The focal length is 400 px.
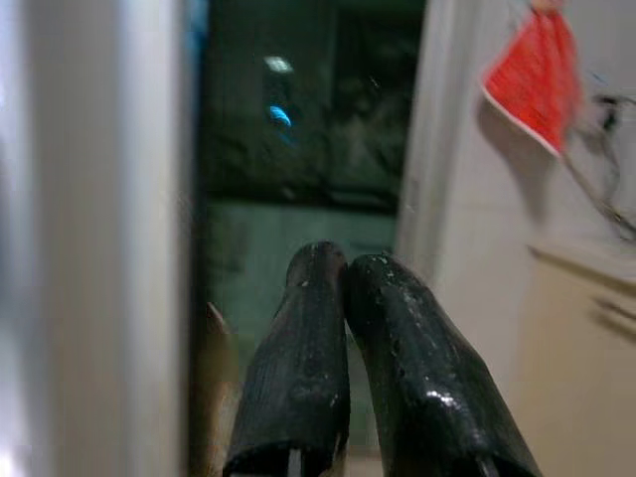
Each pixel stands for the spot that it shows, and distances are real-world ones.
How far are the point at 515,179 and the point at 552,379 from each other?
17.36 inches

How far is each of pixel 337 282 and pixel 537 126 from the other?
88.3 cm

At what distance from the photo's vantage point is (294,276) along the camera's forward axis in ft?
0.280

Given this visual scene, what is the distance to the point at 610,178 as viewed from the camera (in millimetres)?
872

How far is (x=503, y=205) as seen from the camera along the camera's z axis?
0.919m

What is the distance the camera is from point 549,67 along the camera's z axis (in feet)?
2.641

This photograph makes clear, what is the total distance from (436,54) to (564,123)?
0.999ft

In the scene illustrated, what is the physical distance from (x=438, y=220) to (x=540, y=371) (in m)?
0.403

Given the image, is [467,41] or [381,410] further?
[467,41]

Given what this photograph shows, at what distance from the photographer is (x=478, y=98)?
87.0 cm

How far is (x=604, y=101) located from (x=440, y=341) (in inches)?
39.90

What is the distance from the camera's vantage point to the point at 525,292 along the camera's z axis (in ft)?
3.141

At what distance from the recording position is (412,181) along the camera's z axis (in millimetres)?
972

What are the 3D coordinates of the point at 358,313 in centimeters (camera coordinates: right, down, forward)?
(0.8, 1.6, 8.3)

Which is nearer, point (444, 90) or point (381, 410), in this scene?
point (381, 410)

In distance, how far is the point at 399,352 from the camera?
0.206 feet

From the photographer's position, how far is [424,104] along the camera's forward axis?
0.925 meters

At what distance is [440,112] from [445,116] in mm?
14

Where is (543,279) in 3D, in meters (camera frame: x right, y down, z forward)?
(0.508, 0.100, 0.907)

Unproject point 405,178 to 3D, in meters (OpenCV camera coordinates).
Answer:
(0.220, -0.143, 1.010)
